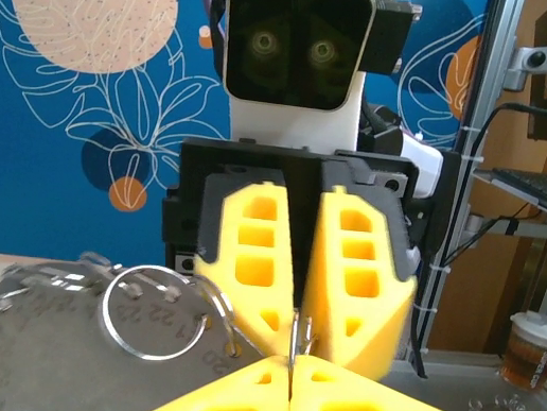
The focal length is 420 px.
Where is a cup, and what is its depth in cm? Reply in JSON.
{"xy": [540, 335], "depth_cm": 74.8}
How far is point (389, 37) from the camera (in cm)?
12.9
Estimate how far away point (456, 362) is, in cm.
83.8
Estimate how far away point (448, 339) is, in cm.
108.3
